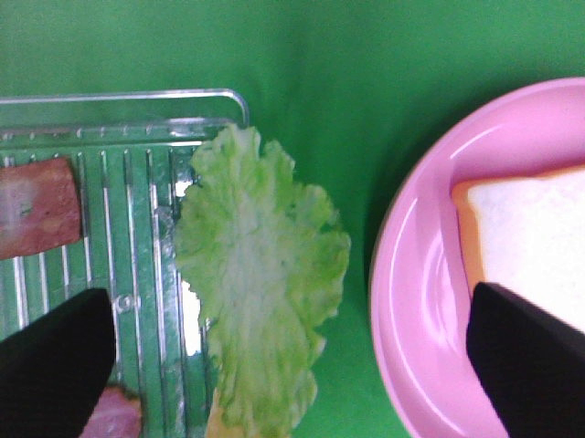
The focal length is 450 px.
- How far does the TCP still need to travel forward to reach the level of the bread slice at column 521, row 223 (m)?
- Roughly 0.096 meters.
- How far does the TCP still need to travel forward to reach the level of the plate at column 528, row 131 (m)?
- Roughly 0.127 meters.
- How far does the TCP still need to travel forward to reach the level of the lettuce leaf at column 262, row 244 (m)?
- Roughly 0.051 meters.
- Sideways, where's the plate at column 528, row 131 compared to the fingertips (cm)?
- My estimate is 12.4 centimeters right.
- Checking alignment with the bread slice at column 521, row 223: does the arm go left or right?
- I'm going with right.
